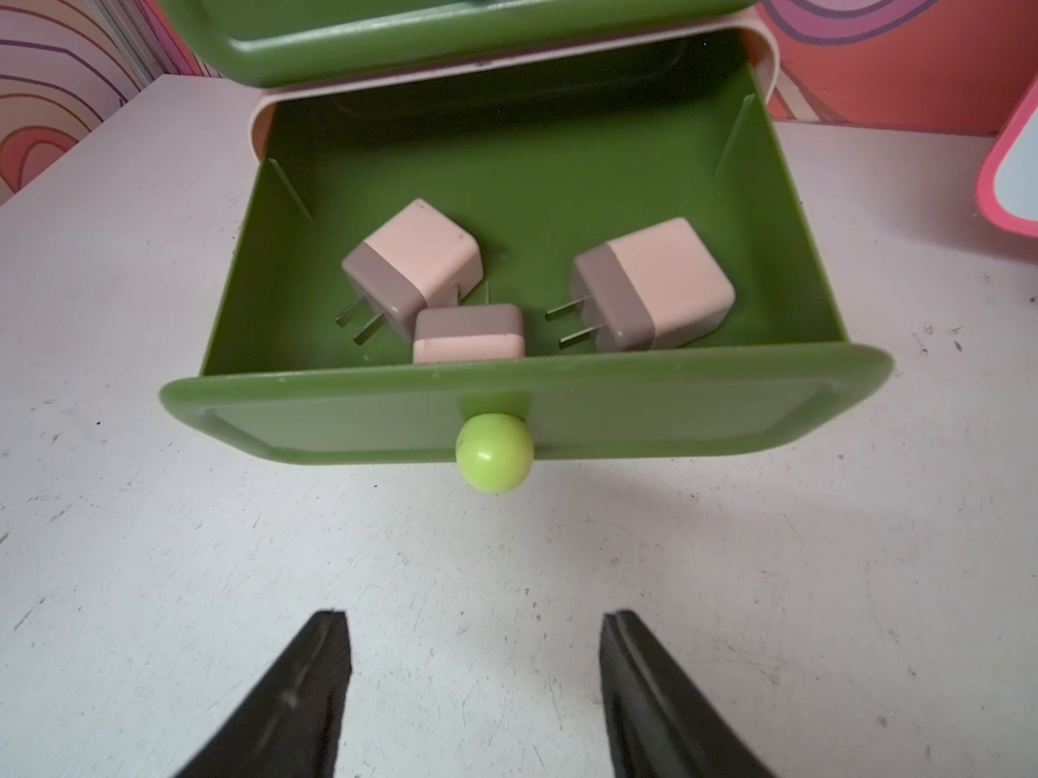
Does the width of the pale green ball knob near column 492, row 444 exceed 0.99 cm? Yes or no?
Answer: yes
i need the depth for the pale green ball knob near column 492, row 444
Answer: 12 cm
